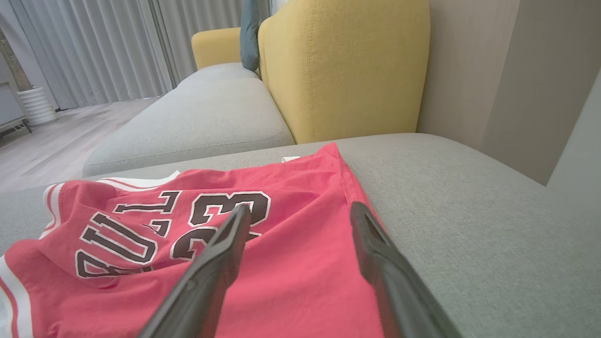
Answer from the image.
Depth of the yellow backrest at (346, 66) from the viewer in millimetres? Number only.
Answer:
557
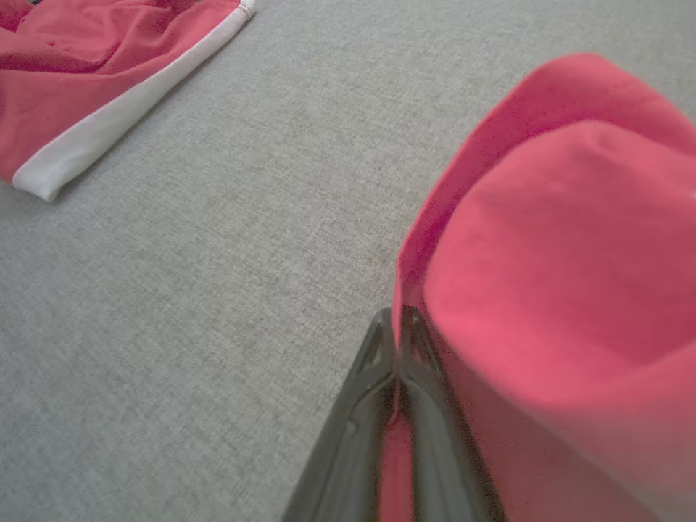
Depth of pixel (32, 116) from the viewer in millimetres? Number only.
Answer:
170
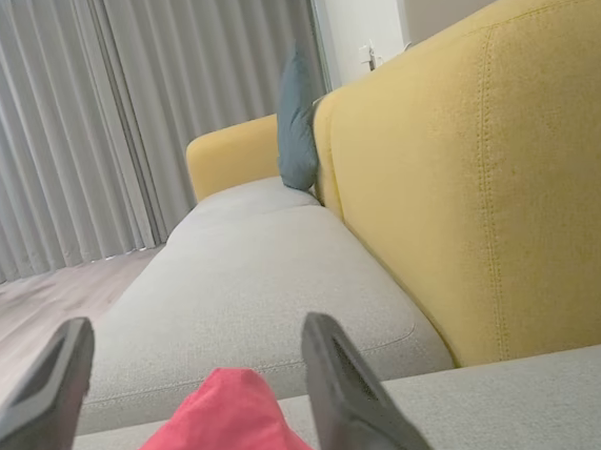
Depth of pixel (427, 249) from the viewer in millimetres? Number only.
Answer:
716
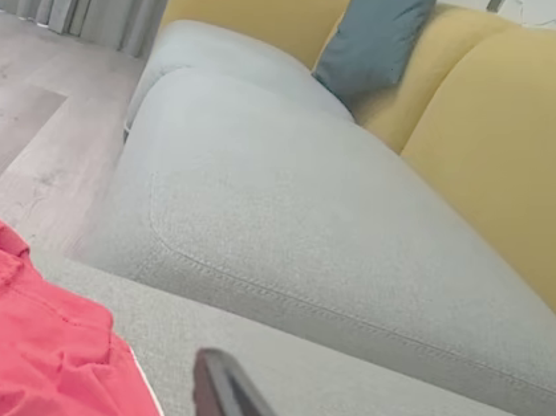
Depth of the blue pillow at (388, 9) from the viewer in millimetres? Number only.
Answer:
1975
